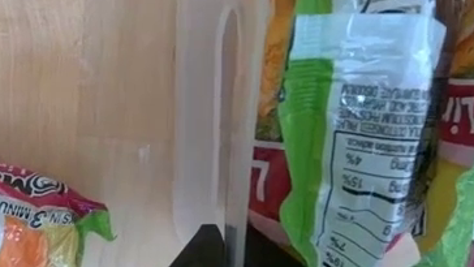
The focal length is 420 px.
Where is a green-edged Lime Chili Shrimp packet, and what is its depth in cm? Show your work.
Pixel: (360, 93)
Edges: (281, 99), (427, 119)
Size in the image = sqrt((427 - 281)^2 + (119 - 99)^2) = 147 px
Physical size ≈ 3.1 cm
Distance = focal length * physical size / size in the image = 420 * 3.1 / 147 = 8.9 cm
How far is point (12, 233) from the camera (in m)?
0.127
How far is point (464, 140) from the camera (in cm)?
9.8
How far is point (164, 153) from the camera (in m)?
0.168
